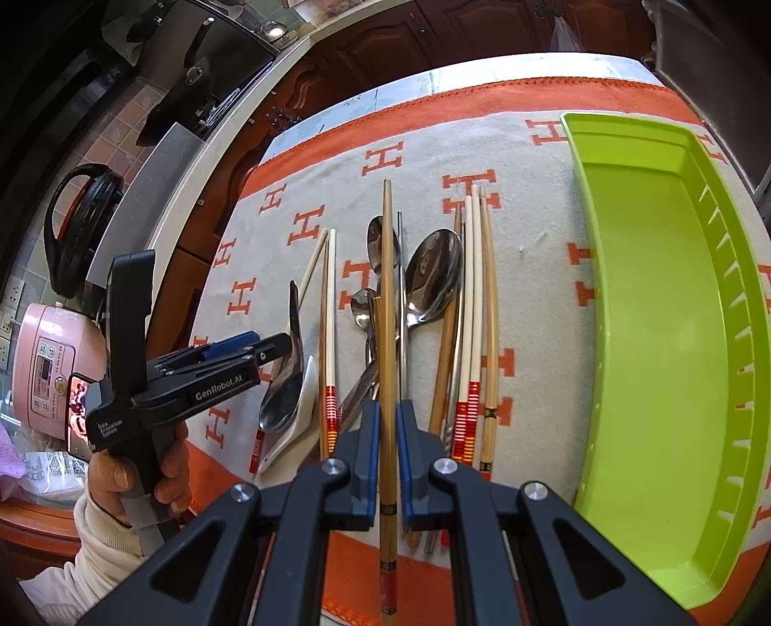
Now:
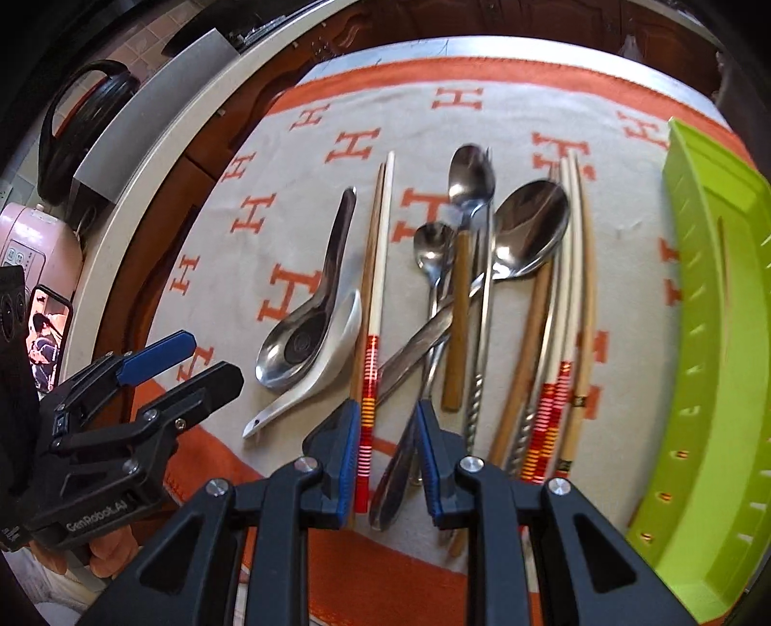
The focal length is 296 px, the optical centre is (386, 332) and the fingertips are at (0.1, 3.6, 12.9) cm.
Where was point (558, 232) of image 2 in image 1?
[449, 279]
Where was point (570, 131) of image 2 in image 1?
[478, 162]
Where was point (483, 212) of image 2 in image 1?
[395, 274]
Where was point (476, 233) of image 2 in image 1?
[392, 293]
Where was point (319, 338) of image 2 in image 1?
[299, 392]
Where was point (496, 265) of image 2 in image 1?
[407, 315]
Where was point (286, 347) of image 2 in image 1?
[279, 402]
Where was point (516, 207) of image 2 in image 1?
[419, 262]
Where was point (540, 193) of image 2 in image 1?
[435, 246]
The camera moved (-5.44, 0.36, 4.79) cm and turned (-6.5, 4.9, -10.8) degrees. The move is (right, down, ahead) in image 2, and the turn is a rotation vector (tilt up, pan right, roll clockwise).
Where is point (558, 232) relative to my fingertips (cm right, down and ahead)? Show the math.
Match in image 1: (449, 279)
Lens distortion: too large to triangulate
Depth ≈ 12.8 cm
Right of the camera ≈ 8.9 cm
Down from the camera ≈ -5.2 cm
From the fingertips = (right, down, depth) − fingertips = (8.9, -5.2, 12.8) − (0.1, 3.6, 12.9) = (8.8, -8.8, -0.1) cm
Would closing now pinch that exact spot? no
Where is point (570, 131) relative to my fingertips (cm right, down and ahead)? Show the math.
Match in image 1: (478, 162)
Lens distortion: too large to triangulate
Depth ≈ 15.6 cm
Right of the camera ≈ 14.3 cm
Down from the camera ≈ -15.6 cm
From the fingertips = (right, down, depth) − fingertips = (14.3, -15.6, 15.6) − (0.1, 3.6, 12.9) = (14.2, -19.2, 2.7) cm
Would closing now pinch that exact spot? no
